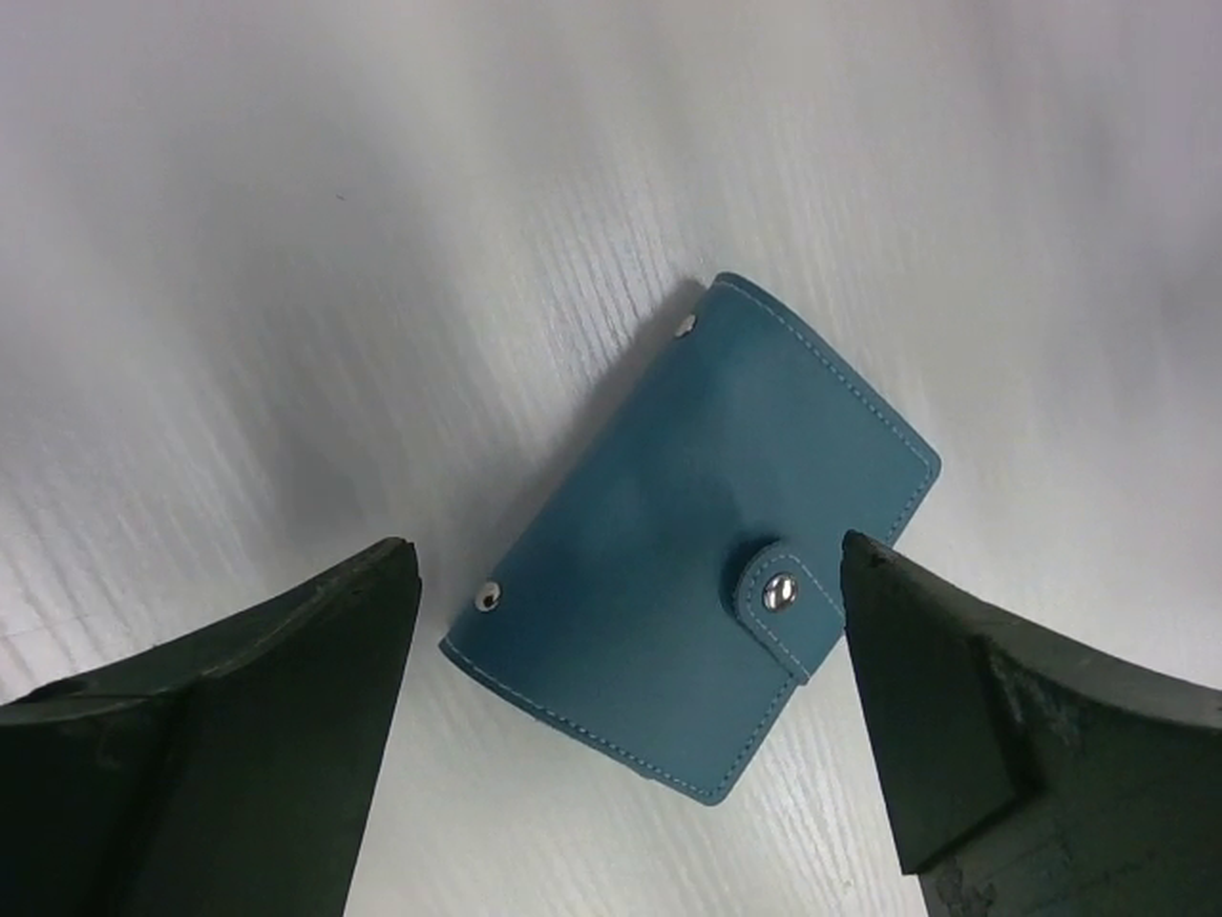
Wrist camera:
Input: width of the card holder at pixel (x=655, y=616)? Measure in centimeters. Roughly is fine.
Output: 10 cm
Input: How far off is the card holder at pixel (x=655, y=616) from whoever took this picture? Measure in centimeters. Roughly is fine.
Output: 16 cm
